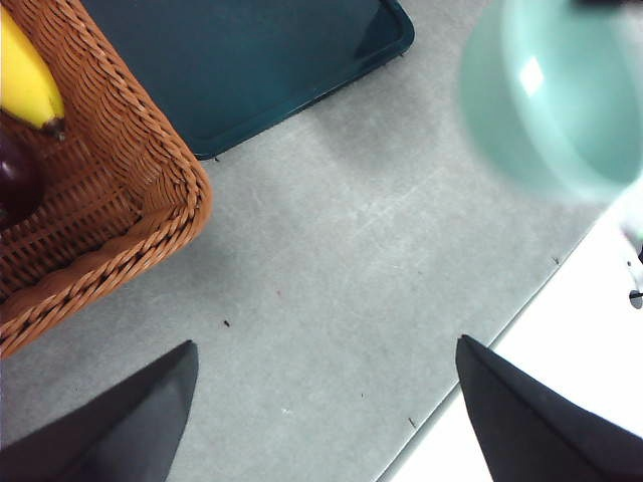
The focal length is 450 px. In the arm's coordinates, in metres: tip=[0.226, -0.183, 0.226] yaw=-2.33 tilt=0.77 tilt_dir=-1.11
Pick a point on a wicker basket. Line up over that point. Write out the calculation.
Wicker basket: pixel (132, 201)
Going straight down, the gripper lands at: (234, 387)
Offset right in the image: about -0.077 m
Offset up in the image: about 0.116 m
Image right, in the arm's axes = (cos(yaw), sin(yaw)) = (cos(-2.33), sin(-2.33)) = (-0.688, -0.725)
Image up, in the arm's axes = (-sin(yaw), cos(yaw)) = (0.725, -0.688)
Move = offset right * image right + offset up * image up = -0.077 * (-0.688, -0.725) + 0.116 * (0.725, -0.688) = (0.137, -0.024) m
Target = tip + move = (0.226, -0.183) + (0.137, -0.024) = (0.363, -0.207) m
Length of the move = sqrt(0.137^2 + (-0.024)^2) = 0.139 m
Lined up already (within 0.02 m)? 0.139 >= 0.02, so no
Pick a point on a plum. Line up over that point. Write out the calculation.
Plum: pixel (15, 183)
Going straight down, the gripper lands at: (234, 387)
Offset right in the image: about -0.128 m
Offset up in the image: about 0.097 m
Image right, in the arm's axes = (cos(yaw), sin(yaw)) = (cos(-2.33), sin(-2.33)) = (-0.688, -0.725)
Image up, in the arm's axes = (-sin(yaw), cos(yaw)) = (0.725, -0.688)
Move = offset right * image right + offset up * image up = -0.128 * (-0.688, -0.725) + 0.097 * (0.725, -0.688) = (0.158, 0.026) m
Target = tip + move = (0.226, -0.183) + (0.158, 0.026) = (0.384, -0.157) m
Length of the move = sqrt(0.158^2 + 0.026^2) = 0.160 m
Lined up already (within 0.02 m)? 0.160 >= 0.02, so no
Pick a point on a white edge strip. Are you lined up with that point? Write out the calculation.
White edge strip: pixel (563, 382)
Going straight down, the gripper lands at: (234, 387)
Offset right in the image: about 0.290 m
Offset up in the image: about 0.008 m
Image right, in the arm's axes = (cos(yaw), sin(yaw)) = (cos(-2.33), sin(-2.33)) = (-0.688, -0.725)
Image up, in the arm's axes = (-sin(yaw), cos(yaw)) = (0.725, -0.688)
Move = offset right * image right + offset up * image up = 0.290 * (-0.688, -0.725) + 0.008 * (0.725, -0.688) = (-0.194, -0.216) m
Target = tip + move = (0.226, -0.183) + (-0.194, -0.216) = (0.032, -0.399) m
Length of the move = sqrt((-0.194)^2 + (-0.216)^2) = 0.290 m
Lined up (within 0.02 m)? 0.290 >= 0.02, so no
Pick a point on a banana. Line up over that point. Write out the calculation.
Banana: pixel (25, 79)
Going straight down, the gripper lands at: (234, 387)
Offset right in the image: about -0.136 m
Offset up in the image: about 0.161 m
Image right, in the arm's axes = (cos(yaw), sin(yaw)) = (cos(-2.33), sin(-2.33)) = (-0.688, -0.725)
Image up, in the arm's axes = (-sin(yaw), cos(yaw)) = (0.725, -0.688)
Move = offset right * image right + offset up * image up = -0.136 * (-0.688, -0.725) + 0.161 * (0.725, -0.688) = (0.210, -0.012) m
Target = tip + move = (0.226, -0.183) + (0.210, -0.012) = (0.436, -0.195) m
Length of the move = sqrt(0.210^2 + (-0.012)^2) = 0.210 m
Lined up already (within 0.02 m)? 0.210 >= 0.02, so no
